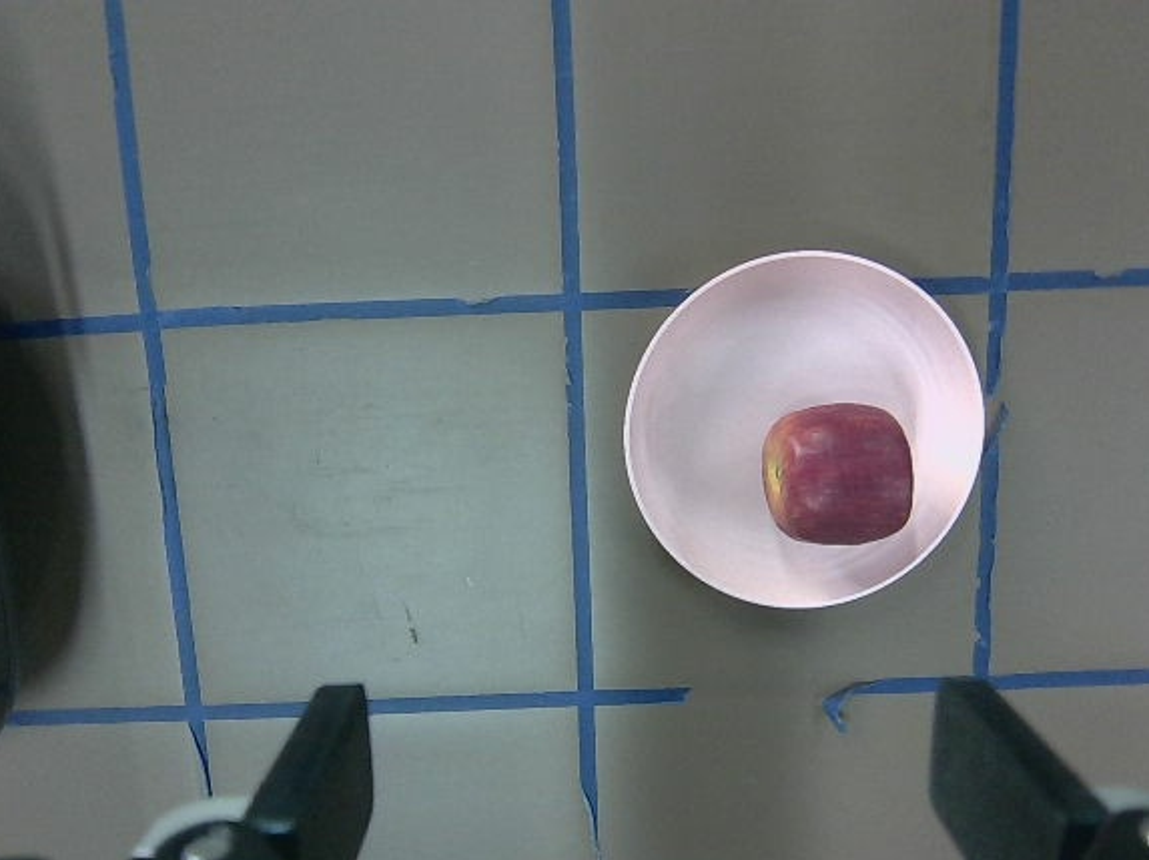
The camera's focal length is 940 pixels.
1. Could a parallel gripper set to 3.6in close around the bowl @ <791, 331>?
No.
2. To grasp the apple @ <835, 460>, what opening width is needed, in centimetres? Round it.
7
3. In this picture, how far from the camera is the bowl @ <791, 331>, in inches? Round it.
21
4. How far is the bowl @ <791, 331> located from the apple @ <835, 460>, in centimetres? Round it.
9
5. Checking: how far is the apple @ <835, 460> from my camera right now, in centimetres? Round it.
46
